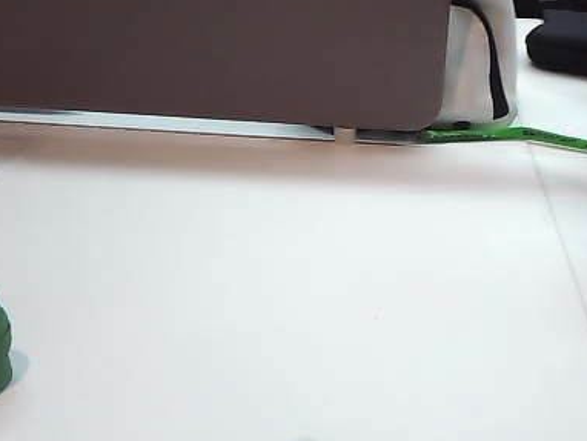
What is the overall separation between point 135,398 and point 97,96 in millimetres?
439

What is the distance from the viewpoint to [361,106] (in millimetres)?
718

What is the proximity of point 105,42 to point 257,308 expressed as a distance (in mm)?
384

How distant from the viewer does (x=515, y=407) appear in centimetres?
39.2

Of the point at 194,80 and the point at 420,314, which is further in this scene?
the point at 194,80

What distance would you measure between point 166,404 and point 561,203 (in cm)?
39.7

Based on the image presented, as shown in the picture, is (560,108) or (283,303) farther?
(560,108)

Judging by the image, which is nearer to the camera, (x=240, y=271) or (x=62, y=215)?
(x=240, y=271)

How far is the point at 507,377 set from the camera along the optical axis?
41.4cm

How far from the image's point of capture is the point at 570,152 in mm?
722

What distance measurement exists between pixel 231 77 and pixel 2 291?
1.052ft

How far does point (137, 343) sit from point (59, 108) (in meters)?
0.410

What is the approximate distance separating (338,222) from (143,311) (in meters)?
0.183

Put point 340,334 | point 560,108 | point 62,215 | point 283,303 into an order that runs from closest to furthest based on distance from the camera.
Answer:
point 340,334 → point 283,303 → point 62,215 → point 560,108

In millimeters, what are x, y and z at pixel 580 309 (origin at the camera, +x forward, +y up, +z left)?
(473, -62, -199)

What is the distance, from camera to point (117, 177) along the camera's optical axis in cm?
67.7

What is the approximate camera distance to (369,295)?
1.623 ft

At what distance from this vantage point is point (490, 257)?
1.757 ft

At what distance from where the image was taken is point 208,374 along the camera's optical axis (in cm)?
42.7

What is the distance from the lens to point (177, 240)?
57.0 centimetres

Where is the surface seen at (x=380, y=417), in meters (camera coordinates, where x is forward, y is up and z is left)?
(0.390, -0.108, -0.048)

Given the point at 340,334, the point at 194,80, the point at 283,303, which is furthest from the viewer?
the point at 194,80

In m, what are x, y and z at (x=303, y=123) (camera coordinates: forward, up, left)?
(0.740, 0.103, -0.010)
